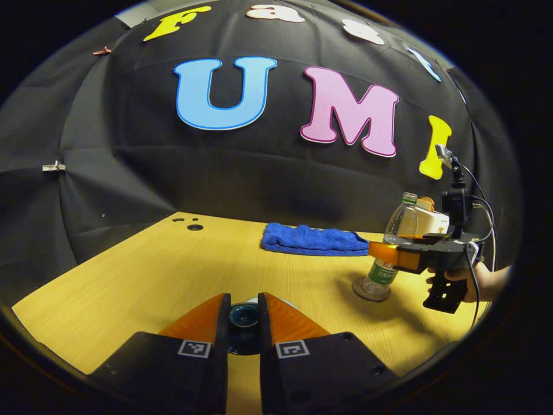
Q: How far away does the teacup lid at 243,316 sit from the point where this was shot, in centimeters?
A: 11.1 centimeters.
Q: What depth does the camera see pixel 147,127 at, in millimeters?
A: 490 millimeters.
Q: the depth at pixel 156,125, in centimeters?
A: 49.2 centimeters.
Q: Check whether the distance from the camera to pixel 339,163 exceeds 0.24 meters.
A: Yes.
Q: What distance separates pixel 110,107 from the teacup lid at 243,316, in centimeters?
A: 86.7 centimeters.
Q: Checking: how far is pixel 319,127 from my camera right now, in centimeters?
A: 53.1 centimeters.
